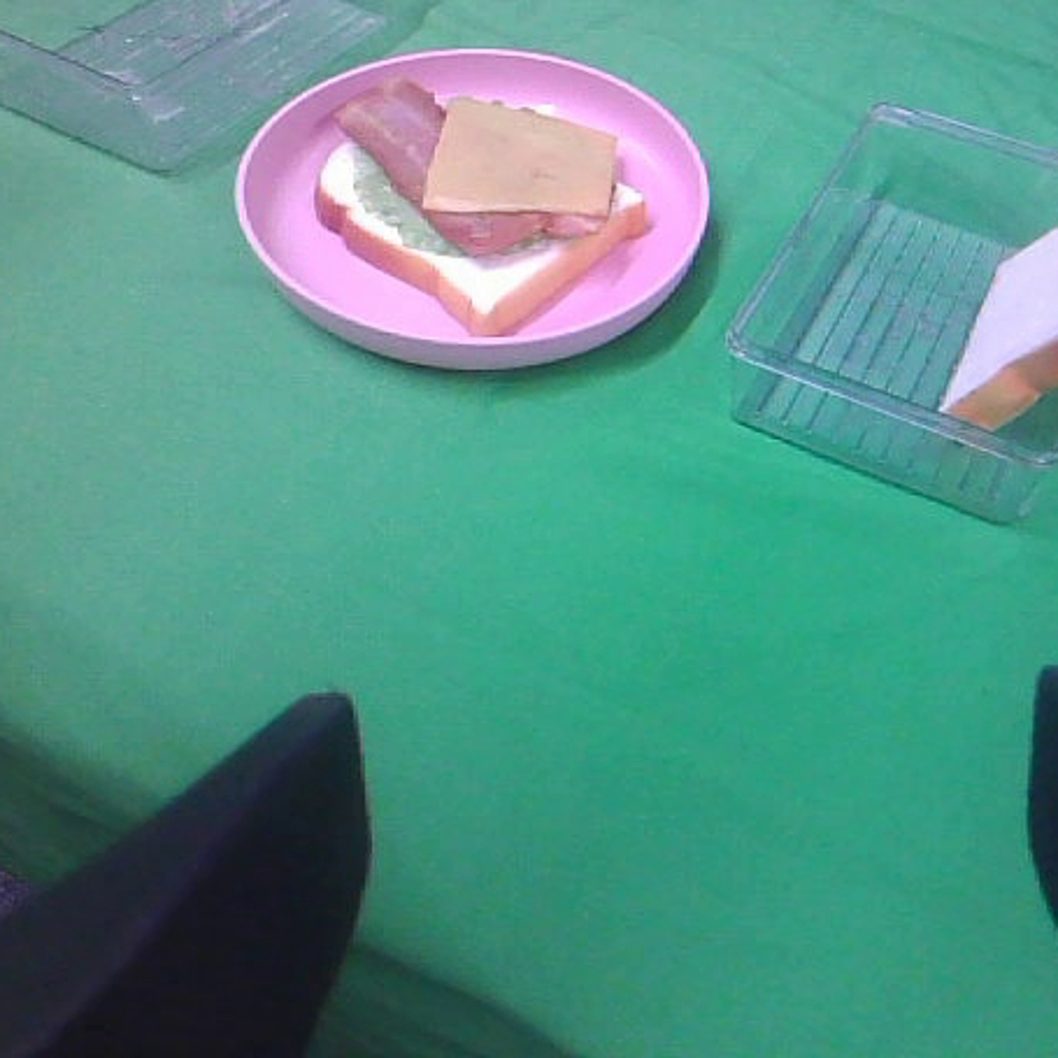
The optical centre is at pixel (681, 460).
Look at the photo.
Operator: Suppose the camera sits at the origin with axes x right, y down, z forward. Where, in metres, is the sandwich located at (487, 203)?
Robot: (-0.083, -0.109, 0.498)
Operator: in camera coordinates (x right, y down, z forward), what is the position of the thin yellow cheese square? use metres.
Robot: (-0.079, -0.132, 0.520)
